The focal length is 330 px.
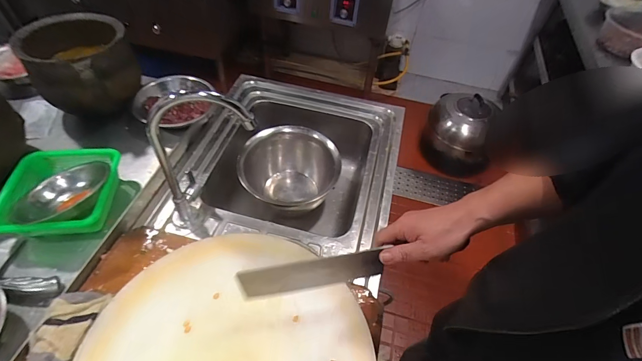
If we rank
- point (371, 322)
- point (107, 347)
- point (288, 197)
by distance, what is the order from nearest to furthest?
point (107, 347) → point (371, 322) → point (288, 197)

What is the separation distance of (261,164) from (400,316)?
0.926 metres

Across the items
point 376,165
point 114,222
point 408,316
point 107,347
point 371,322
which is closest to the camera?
point 107,347

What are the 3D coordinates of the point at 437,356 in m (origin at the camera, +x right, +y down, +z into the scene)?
(0.177, 0.267, 0.500)

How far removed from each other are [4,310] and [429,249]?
24.99 inches

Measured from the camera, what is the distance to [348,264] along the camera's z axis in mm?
450

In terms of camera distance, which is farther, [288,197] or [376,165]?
[288,197]

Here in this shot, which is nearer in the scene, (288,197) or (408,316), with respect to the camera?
(288,197)

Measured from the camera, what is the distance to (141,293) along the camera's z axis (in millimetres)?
519

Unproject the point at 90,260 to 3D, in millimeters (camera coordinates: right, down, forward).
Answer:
(-405, 141, 581)

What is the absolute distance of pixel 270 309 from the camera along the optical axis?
0.524m

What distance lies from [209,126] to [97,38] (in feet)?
1.005

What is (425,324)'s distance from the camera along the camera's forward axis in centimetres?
138.5

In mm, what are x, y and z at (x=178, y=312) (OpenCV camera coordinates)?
(-220, 203, 508)

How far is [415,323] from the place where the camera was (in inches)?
54.49

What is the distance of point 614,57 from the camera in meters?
1.255

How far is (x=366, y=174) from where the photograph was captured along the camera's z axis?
0.817 m

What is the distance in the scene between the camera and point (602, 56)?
4.262ft

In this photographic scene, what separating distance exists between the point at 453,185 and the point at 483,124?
0.384 meters

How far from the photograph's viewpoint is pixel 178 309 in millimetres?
511

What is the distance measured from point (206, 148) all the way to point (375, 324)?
57.3cm

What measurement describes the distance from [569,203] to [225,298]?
1.608 ft

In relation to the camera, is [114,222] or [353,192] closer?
[114,222]
